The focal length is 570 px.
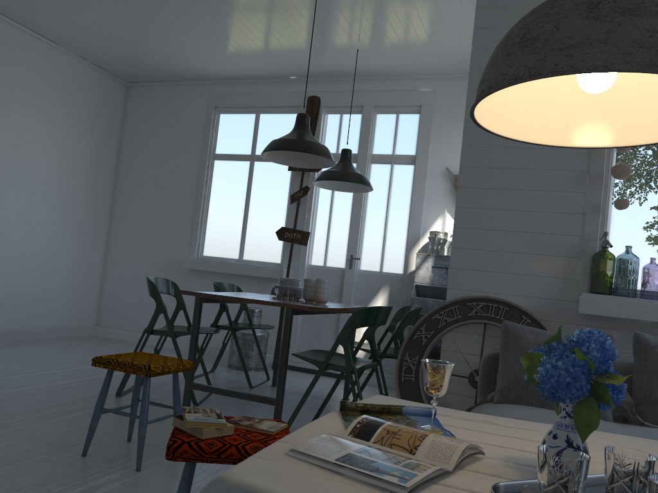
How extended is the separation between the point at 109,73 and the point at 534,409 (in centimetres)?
719

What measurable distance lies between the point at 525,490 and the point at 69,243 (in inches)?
299

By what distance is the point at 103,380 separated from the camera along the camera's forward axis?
17.0 feet

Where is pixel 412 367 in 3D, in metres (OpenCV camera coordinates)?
(0.59, 0.78, 4.01)

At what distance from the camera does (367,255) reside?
686 centimetres

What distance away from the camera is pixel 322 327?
6.96 m

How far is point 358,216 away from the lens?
686 centimetres

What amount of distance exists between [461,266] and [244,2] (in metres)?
3.33

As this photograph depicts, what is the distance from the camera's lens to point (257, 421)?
6.86 feet

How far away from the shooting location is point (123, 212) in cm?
811

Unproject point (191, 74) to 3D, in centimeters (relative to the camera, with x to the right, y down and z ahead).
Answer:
(-183, -244, 759)

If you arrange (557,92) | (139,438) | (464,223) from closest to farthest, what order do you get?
1. (557,92)
2. (139,438)
3. (464,223)

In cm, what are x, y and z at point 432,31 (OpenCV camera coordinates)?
(101, -222, 559)

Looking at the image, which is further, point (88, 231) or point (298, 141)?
point (88, 231)

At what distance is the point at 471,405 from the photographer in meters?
3.98

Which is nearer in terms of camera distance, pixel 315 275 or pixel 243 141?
pixel 315 275

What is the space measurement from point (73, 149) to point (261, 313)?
10.8ft

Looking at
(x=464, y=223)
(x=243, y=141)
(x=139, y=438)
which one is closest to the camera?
(x=139, y=438)

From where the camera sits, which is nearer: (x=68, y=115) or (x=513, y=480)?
(x=513, y=480)

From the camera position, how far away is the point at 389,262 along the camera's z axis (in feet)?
22.2

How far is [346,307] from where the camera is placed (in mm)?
4850

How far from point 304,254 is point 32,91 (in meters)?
3.79

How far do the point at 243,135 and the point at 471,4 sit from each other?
359 cm
